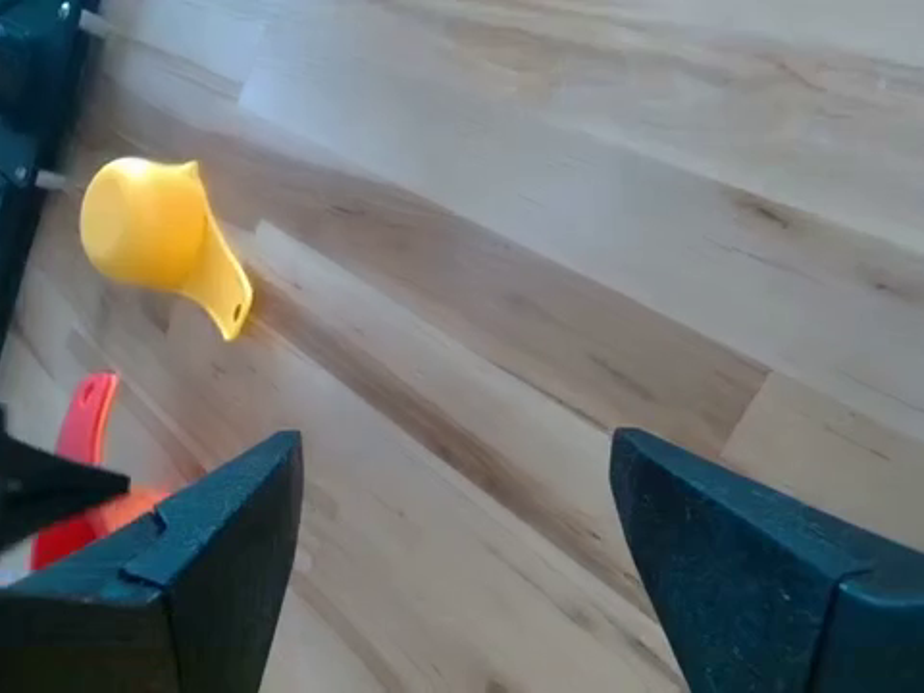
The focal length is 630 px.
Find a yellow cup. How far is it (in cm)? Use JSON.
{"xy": [151, 233], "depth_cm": 31.8}
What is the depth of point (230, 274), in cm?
31.7
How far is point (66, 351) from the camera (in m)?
0.42
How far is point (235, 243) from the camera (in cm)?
32.3
